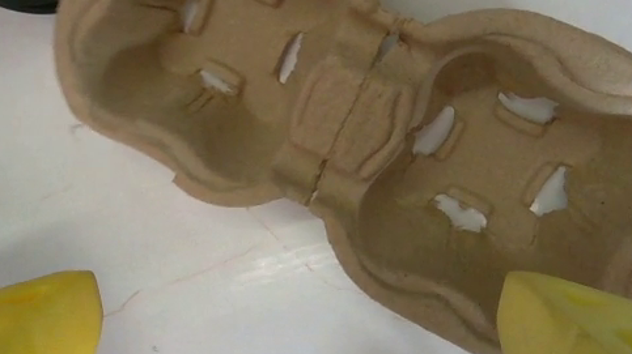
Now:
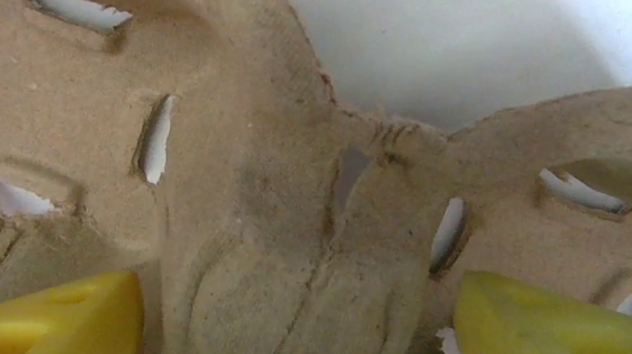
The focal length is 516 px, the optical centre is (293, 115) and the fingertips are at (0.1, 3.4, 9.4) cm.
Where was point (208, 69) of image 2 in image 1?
[323, 18]
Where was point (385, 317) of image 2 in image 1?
[393, 112]
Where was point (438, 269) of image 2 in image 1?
[436, 153]
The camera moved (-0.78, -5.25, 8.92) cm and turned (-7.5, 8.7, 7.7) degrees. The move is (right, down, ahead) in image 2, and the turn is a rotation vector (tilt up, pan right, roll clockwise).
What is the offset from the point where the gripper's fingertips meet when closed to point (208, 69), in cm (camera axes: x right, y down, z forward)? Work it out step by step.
Match in image 1: (323, 18)
Lens distortion: small
Corrected for the turn = (323, 18) rotated by (7.5, -8.7, -7.7) degrees = (226, -53)
Parallax in y = -53 - 69 = -122 px
Pixels from centre = -53 - 115 = -168 px
Depth = (focal length * move down - pixels from centre * move ahead) / parallax = (516 * (-5.25) - (-168) * 8.92) / (-122) = (-2709 - (-1498.56)) / (-122) = -1210.44 / (-122) = 9.9 cm
Right of the camera = (x - centre x) * depth / focal length = (208 - 293) * 9.9 / 516 = -1.6 cm
Down from the camera = (y - centre y) * depth / focal length = (69 - 115) * 9.9 / 516 = -0.9 cm
Offset = (right, down, depth) - fingertips = (-1.6, -0.9, 9.9) - (0.1, 3.4, 9.4) = (-1.7, -4.3, 0.5) cm
Would closing now pinch that exact spot? no
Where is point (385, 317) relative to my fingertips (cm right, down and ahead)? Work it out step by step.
Match in image 1: (393, 112)
Lens distortion: small
Corrected for the turn = (393, 112) rotated by (7.5, -8.7, -7.7) degrees = (308, 37)
Parallax in y = 37 - 317 = -280 px
Pixels from centre = 37 - 115 = -78 px
Depth = (focal length * move down - pixels from centre * move ahead) / parallax = (516 * (-5.25) - (-78) * 8.92) / (-280) = (-2709 - (-695.76)) / (-280) = -2013.24 / (-280) = 7.2 cm
Right of the camera = (x - centre x) * depth / focal length = (385 - 293) * 7.2 / 516 = 1.3 cm
Down from the camera = (y - centre y) * depth / focal length = (317 - 115) * 7.2 / 516 = 2.8 cm
Offset = (right, down, depth) - fingertips = (1.3, 2.8, 7.2) - (0.1, 3.4, 9.4) = (1.2, -0.6, -2.2) cm
Would closing now pinch that exact spot? maybe
